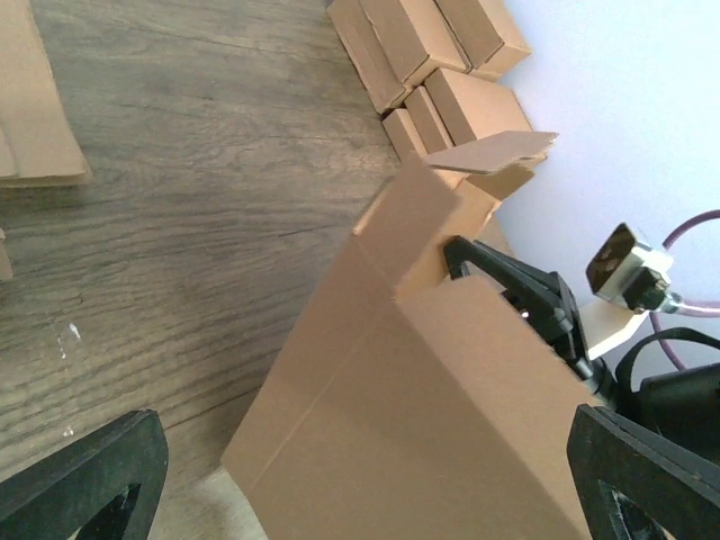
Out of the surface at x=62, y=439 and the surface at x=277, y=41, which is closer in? surface at x=62, y=439
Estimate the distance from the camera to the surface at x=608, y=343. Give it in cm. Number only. 26.8
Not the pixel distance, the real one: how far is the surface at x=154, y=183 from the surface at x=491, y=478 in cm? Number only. 33.7
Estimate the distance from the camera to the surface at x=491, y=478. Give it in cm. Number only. 14.7
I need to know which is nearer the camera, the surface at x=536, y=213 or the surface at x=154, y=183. surface at x=154, y=183
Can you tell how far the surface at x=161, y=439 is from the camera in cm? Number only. 9.5
